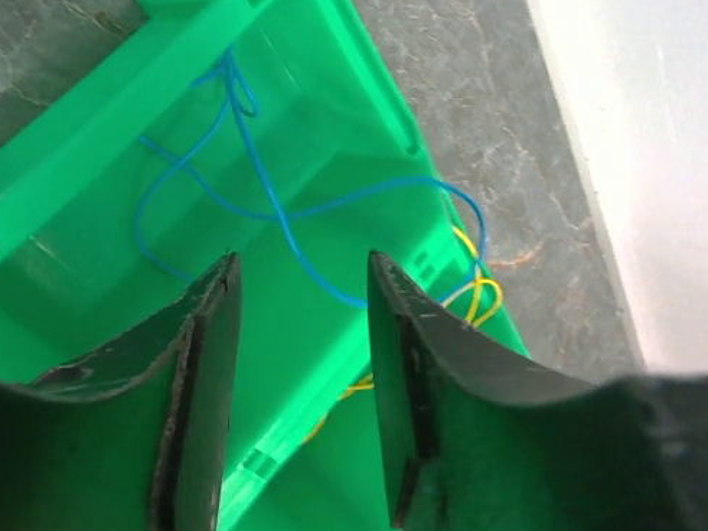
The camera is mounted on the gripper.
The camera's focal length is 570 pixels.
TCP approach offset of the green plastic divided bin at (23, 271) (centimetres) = 3
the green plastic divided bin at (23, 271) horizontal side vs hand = left
